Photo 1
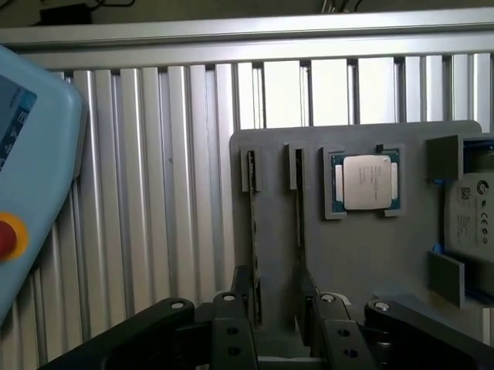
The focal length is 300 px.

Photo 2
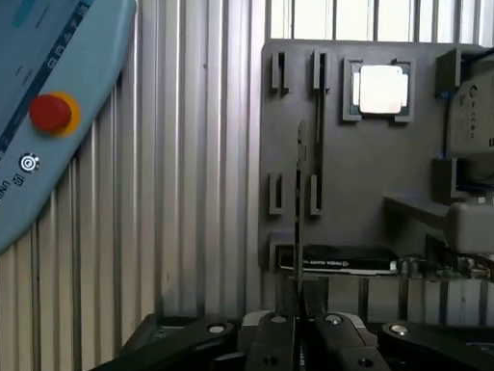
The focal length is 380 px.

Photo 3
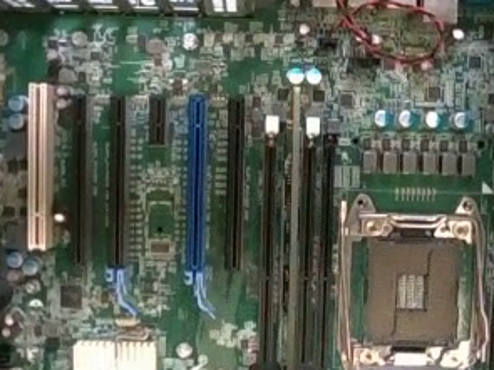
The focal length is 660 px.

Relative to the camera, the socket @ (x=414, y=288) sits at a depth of 35.6 cm.
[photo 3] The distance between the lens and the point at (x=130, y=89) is 34.9 cm.
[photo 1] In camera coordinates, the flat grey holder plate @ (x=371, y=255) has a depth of 25.3 cm.
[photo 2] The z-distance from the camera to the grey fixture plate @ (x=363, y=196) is 35.0 cm.
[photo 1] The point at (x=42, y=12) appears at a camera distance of 109.7 cm.
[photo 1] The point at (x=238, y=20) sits 25.0 cm from the camera.
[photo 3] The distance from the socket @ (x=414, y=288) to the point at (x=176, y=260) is 12.9 cm.
